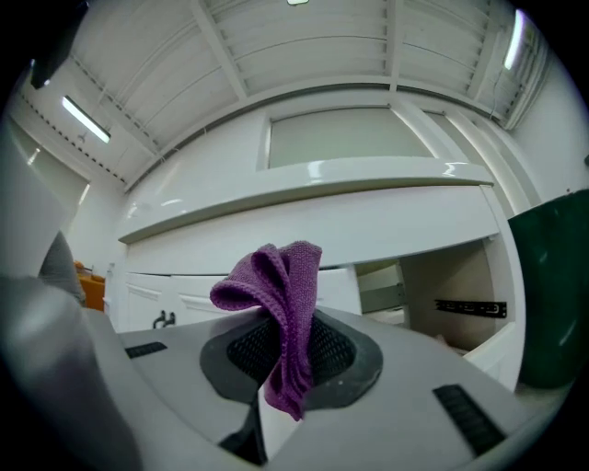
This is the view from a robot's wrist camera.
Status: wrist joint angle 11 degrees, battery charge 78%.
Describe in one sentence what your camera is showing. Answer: A purple cloth is held in the gripper in front of white cabinets, one section of which is open, in a white room with ceiling lights.
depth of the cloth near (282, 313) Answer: Approx. 7.7 cm
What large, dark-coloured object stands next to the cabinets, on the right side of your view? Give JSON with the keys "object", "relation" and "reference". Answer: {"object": "large dark green rounded object", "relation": "next to", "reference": "white cabinets"}
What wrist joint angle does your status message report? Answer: The wrist joint angle is 11 degrees.
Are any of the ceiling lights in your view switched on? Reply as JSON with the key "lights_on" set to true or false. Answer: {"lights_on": true}
